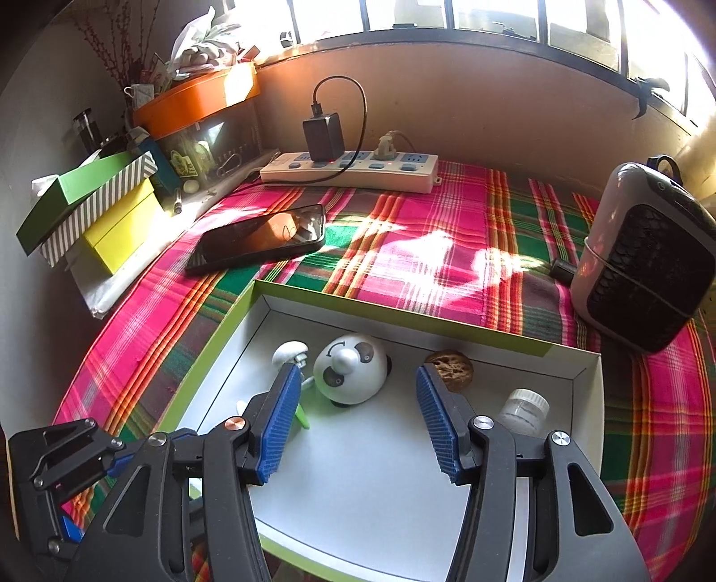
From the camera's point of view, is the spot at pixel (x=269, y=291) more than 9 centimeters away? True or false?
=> True
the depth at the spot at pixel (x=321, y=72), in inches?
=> 14.2 inches from the camera.
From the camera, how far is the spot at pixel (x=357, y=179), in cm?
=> Maybe 32.4 centimeters.
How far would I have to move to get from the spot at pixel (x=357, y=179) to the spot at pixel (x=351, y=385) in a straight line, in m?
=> About 0.264 meters, straight-line.
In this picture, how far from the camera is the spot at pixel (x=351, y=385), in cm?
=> 15.2 centimeters.
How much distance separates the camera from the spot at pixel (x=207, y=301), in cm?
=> Looks like 23.6 centimeters.
